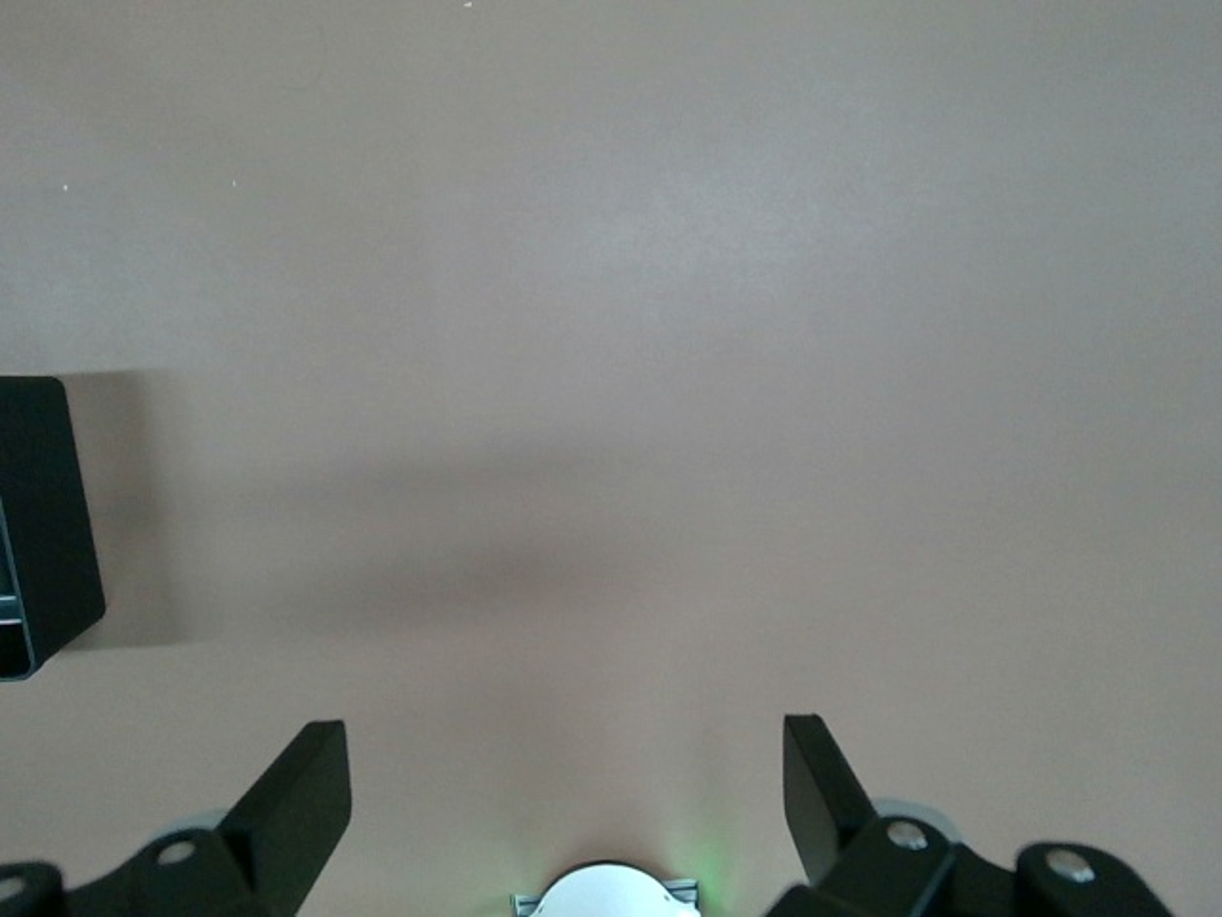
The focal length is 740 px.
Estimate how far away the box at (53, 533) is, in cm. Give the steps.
Real size ≈ 22.9 cm
Endpoints: (53, 377), (53, 656)
Size in the image = 656 − 377 = 279 px
Depth = focal length × real size / size in the image = 740 × 22.9 / 279 = 60.7 cm
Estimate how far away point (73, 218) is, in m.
0.614
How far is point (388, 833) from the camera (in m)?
0.723
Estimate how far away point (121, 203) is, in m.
0.613
